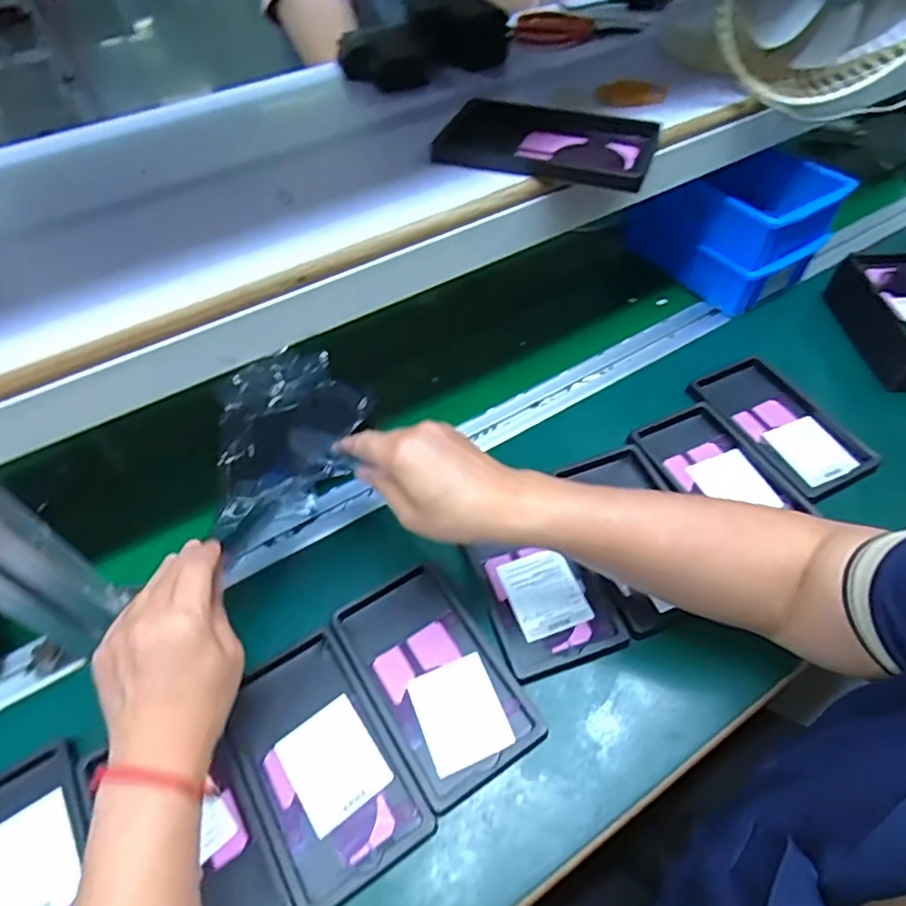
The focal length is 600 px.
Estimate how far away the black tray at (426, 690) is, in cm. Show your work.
Endpoints: (377, 590), (493, 778)
Actual size ≈ 16.4 cm
Size in the image = sqrt((493 - 377)^2 + (778 - 590)^2) = 221 px
Depth = focal length * actual size / size in the image = 600 * 16.4 / 221 = 44.5 cm
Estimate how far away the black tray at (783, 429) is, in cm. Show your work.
Endpoints: (722, 369), (849, 483)
Actual size ≈ 16.5 cm
Size in the image = sqrt((849 - 722)^2 + (483 - 369)^2) = 171 px
Depth = focal length * actual size / size in the image = 600 * 16.5 / 171 = 57.9 cm
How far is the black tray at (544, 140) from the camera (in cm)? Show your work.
Endpoints: (442, 129), (652, 159)
Actual size ≈ 16.6 cm
Size in the image = sqrt((652 - 442)^2 + (159 - 129)^2) = 212 px
Depth = focal length * actual size / size in the image = 600 * 16.6 / 212 = 47.0 cm
